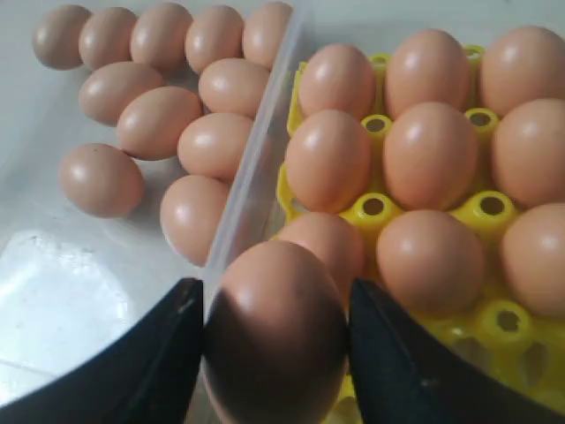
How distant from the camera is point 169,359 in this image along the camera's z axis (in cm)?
8.1

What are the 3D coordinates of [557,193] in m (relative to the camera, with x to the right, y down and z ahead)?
(0.109, 0.000, 0.173)

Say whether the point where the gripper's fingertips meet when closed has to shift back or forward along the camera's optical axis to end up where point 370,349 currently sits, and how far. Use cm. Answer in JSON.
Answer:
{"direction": "back", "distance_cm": 2.4}

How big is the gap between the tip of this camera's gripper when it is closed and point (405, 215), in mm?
74

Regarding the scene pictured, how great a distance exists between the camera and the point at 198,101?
0.280m

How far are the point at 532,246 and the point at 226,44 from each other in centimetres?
22.6

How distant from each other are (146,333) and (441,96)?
17.9 cm

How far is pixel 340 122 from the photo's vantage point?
0.648 feet

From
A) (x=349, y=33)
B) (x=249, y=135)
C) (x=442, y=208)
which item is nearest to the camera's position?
(x=442, y=208)

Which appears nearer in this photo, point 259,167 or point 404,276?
point 404,276

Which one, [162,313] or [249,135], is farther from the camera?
[249,135]

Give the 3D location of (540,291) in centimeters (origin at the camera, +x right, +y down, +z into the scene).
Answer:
(8.7, 3.3, 14.8)

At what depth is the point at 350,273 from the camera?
0.571ft

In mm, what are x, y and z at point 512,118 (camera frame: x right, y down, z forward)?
(96, -31, 183)

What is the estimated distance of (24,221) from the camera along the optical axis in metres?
0.298

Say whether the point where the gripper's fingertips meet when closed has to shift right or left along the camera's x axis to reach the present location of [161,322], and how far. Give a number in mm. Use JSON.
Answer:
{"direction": "left", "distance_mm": 23}

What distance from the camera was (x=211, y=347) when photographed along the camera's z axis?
0.105 m

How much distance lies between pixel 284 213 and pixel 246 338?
6.47 inches

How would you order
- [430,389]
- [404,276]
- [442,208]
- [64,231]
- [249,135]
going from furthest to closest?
1. [64,231]
2. [249,135]
3. [442,208]
4. [404,276]
5. [430,389]

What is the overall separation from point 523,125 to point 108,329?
229mm

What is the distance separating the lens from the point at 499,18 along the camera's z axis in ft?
1.013

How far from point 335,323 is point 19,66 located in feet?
1.347

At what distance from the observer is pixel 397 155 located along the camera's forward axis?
19.2cm

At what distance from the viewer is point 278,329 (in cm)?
10.0

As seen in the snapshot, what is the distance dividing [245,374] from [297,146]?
0.141 meters

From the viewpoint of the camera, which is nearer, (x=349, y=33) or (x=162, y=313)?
(x=162, y=313)

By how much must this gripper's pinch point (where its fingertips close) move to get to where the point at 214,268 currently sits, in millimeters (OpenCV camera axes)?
(-28, 0, 68)
